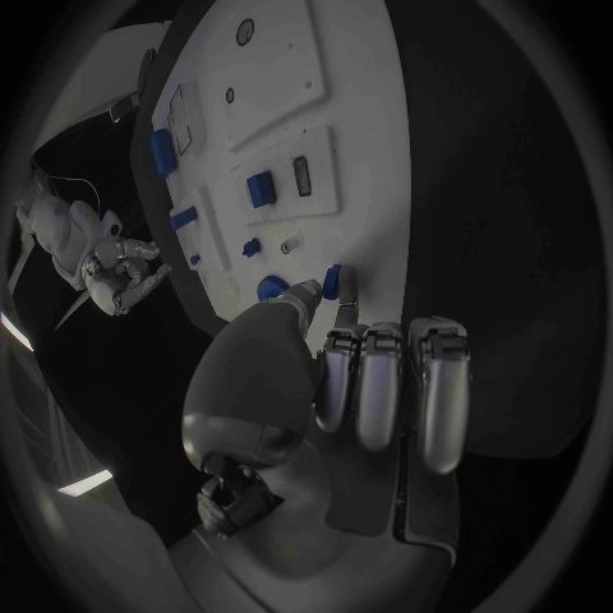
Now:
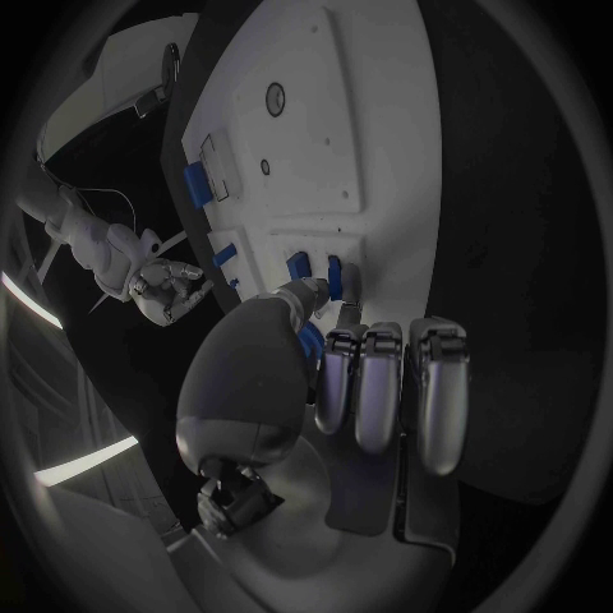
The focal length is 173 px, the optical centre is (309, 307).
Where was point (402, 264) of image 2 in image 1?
[377, 146]
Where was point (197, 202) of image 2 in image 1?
[160, 168]
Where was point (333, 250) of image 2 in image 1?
[299, 151]
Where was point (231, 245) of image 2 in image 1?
[192, 208]
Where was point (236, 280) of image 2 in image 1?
[198, 256]
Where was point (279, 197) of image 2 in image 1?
[242, 120]
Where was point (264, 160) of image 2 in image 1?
[230, 88]
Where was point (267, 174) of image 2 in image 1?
[231, 101]
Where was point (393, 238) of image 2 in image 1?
[363, 120]
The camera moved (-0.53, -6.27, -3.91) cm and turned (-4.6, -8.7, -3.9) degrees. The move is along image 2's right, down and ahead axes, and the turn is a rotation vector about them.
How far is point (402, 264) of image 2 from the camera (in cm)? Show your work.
Match in image 1: (377, 146)
Lens distortion: too large to triangulate
Depth ≈ 11.4 cm
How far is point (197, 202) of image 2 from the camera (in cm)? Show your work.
Match in image 1: (160, 168)
Lens distortion: too large to triangulate
Depth ≈ 22.9 cm
